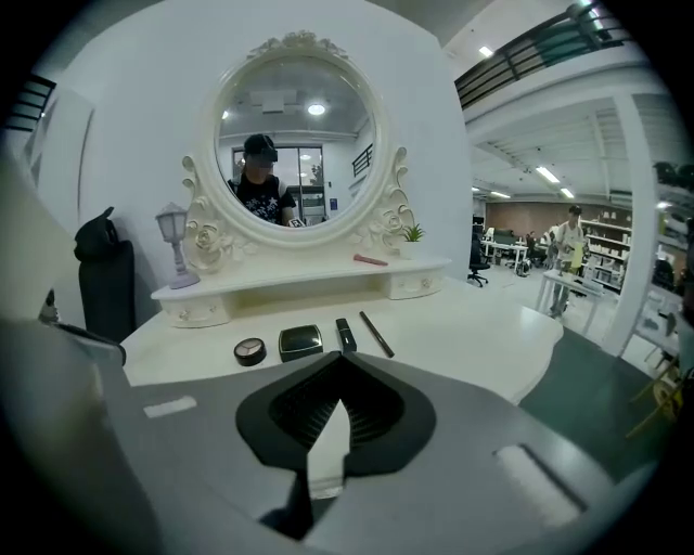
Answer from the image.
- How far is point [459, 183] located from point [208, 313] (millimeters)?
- About 861 mm.
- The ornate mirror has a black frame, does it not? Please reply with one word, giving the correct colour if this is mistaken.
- White
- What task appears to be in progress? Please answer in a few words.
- Apparently arranging cosmetics on a dressing table
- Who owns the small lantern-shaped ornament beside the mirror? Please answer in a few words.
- Cannot be determined from the photo
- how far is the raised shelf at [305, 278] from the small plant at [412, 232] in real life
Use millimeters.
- About 291 mm.
